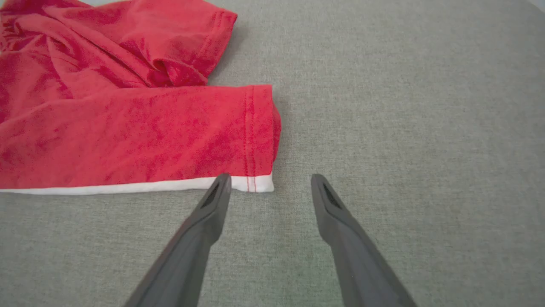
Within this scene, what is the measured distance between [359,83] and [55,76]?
0.891ft

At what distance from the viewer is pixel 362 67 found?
18.7cm

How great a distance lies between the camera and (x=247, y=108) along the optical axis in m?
0.143

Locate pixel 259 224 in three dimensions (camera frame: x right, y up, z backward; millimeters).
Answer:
(-7, -46, -135)

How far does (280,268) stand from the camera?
0.126 meters

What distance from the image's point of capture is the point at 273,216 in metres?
0.137

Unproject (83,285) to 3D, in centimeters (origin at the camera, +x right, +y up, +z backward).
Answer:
(-12.1, -8.5, -13.0)

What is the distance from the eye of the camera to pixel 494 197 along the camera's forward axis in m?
0.134

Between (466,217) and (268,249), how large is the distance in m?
0.128

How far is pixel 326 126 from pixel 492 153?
122 millimetres

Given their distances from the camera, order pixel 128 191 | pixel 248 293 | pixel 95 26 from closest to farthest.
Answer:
pixel 248 293 < pixel 128 191 < pixel 95 26

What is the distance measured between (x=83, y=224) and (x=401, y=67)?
0.930ft

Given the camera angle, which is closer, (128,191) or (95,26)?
(128,191)

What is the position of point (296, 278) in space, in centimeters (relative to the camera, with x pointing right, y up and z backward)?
(1.5, -7.4, -12.4)

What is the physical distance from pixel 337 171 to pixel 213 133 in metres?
0.088

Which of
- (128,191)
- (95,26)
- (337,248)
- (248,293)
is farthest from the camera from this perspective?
(95,26)

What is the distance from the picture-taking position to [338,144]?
153 millimetres

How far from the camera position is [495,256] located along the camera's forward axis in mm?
120

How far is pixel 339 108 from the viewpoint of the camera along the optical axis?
16.7 cm

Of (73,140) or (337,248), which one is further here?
(73,140)

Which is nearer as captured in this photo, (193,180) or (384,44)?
(193,180)

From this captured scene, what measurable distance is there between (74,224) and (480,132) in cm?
30.7

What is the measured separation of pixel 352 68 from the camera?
7.34 inches
